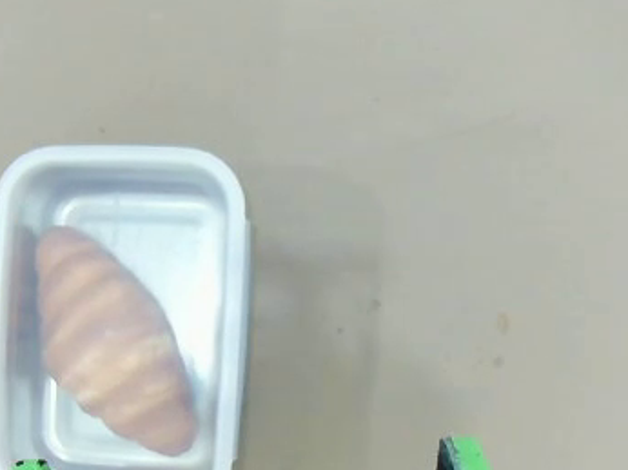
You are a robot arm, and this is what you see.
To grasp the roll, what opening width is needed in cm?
7.1

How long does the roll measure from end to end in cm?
13.2

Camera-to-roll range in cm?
34.7

